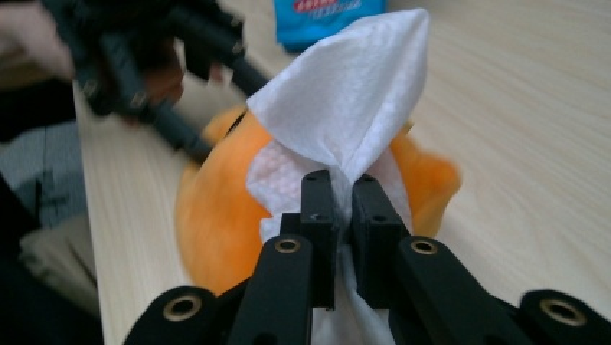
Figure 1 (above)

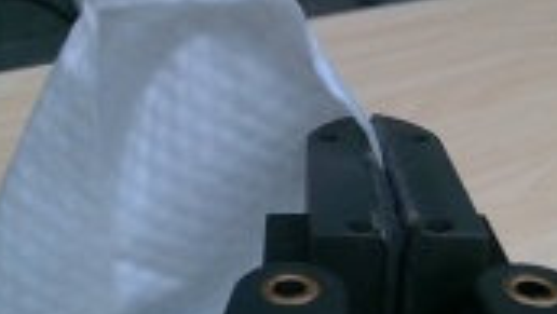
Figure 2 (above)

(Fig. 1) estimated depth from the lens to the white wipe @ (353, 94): 10.0 centimetres
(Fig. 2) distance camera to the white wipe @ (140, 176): 13.7 centimetres
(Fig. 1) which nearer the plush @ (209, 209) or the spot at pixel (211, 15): the plush @ (209, 209)
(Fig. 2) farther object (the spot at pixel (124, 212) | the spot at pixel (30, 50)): the spot at pixel (30, 50)
